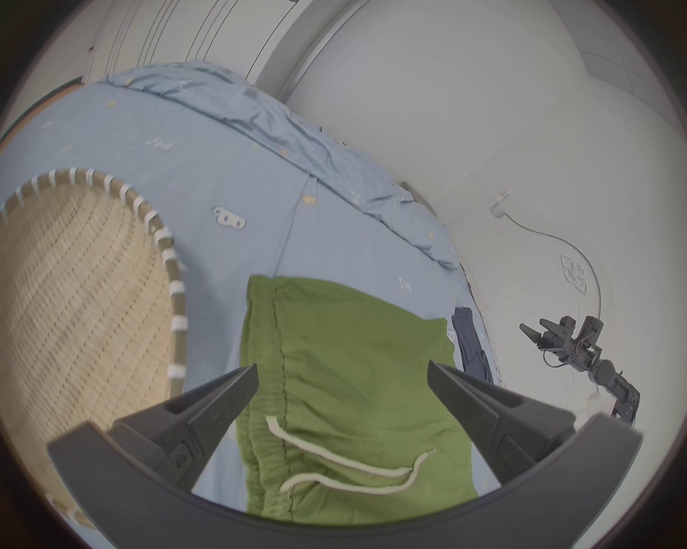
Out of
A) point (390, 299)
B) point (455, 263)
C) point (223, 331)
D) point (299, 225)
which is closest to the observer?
point (223, 331)

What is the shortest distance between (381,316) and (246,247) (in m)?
0.230

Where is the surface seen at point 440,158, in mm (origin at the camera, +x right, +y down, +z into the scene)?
(813, -980, 1292)

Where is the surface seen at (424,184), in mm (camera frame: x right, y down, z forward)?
(731, -816, 1484)

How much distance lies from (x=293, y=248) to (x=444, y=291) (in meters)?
0.582

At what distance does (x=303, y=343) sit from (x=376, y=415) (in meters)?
0.115

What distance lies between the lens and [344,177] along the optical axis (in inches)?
19.31

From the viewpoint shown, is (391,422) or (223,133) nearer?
(391,422)

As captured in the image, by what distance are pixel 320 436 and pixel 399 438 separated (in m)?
0.109

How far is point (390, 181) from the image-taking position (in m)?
0.686

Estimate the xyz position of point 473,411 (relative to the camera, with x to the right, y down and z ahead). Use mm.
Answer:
(51, 53, 53)

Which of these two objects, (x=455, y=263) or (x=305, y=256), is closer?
(x=305, y=256)

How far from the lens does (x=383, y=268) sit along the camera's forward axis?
423 mm

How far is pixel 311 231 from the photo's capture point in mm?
331

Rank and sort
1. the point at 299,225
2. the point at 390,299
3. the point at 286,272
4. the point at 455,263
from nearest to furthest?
the point at 286,272 → the point at 299,225 → the point at 390,299 → the point at 455,263

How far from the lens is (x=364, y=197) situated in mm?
518

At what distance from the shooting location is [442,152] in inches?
49.31

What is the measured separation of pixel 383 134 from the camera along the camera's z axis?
46.36 inches

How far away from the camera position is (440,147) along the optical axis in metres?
1.223

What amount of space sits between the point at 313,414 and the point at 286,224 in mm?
269

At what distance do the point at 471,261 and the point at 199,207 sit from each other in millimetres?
1324

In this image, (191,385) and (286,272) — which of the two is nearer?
(191,385)

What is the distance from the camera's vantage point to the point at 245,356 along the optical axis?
14.5 cm
